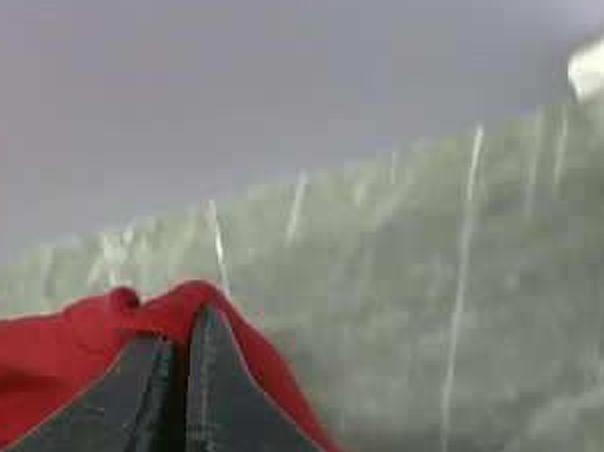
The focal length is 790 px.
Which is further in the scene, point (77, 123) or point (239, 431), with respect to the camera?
point (77, 123)

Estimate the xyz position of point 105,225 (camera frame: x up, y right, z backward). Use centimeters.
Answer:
(0.1, -19.4, -75.9)

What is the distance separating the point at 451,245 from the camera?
60.9 cm

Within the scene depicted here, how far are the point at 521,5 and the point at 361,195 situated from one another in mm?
202

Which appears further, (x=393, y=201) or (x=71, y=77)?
(x=393, y=201)

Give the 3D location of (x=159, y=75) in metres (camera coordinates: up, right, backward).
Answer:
(0.108, -0.103, -0.556)

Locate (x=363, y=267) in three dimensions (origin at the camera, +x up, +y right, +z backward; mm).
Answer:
(-32, 47, -632)

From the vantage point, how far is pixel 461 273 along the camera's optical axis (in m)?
0.597

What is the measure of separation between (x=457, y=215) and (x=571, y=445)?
184 millimetres

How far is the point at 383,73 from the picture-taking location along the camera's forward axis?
574 millimetres

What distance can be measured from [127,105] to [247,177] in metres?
0.144

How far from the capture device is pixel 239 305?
664mm

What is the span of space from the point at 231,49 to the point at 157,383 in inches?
18.06

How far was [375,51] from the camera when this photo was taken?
552 mm

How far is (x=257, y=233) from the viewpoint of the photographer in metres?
0.684

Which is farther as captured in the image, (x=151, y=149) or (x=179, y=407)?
(x=151, y=149)

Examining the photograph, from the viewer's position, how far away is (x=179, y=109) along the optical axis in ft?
1.949

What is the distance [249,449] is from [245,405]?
0.015m

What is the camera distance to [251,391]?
101 millimetres

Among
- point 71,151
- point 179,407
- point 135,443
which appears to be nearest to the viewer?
point 135,443

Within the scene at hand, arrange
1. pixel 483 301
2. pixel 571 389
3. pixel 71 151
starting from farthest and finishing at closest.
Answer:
pixel 71 151 → pixel 483 301 → pixel 571 389

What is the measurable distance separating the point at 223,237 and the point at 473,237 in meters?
0.218

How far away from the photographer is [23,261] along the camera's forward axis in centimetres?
79.0
